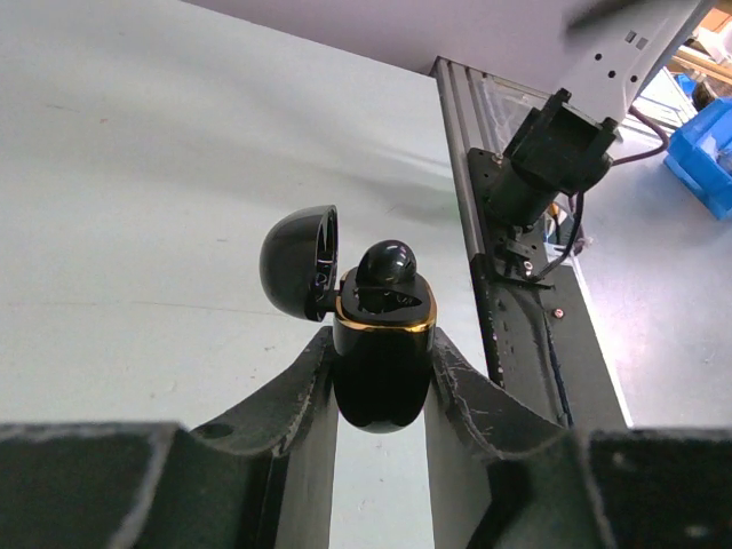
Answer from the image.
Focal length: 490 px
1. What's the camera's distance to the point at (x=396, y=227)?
About 48.7 centimetres from the camera.
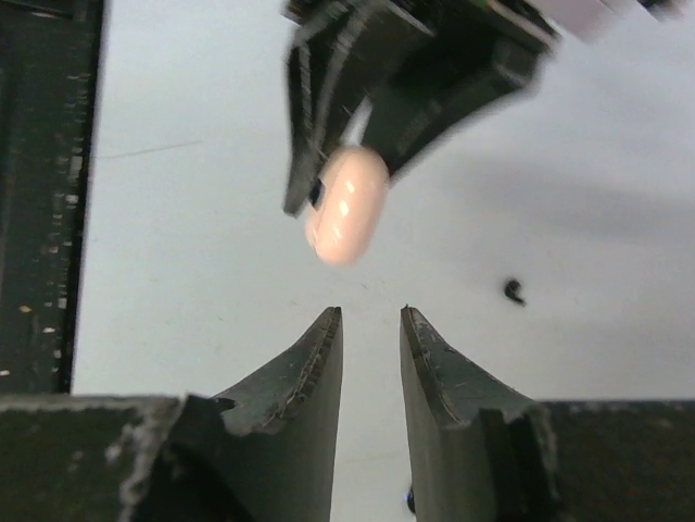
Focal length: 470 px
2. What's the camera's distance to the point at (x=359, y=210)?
About 20.0 centimetres from the camera.
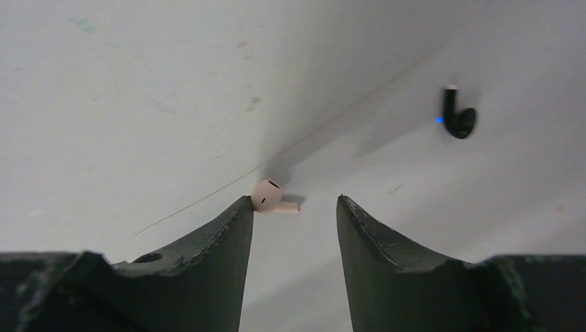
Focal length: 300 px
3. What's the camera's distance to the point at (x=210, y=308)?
About 7.5 centimetres from the camera.
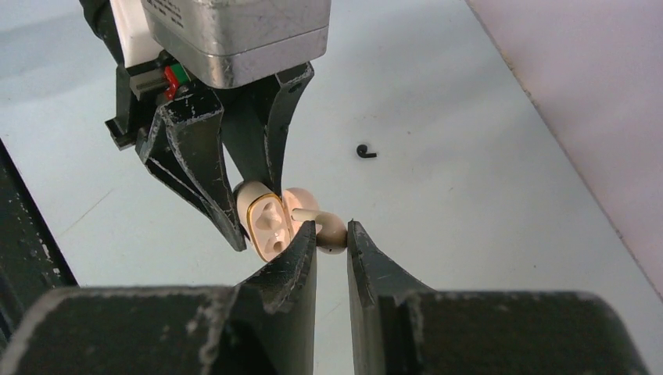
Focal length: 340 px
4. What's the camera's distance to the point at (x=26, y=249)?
About 34.9 centimetres from the camera.
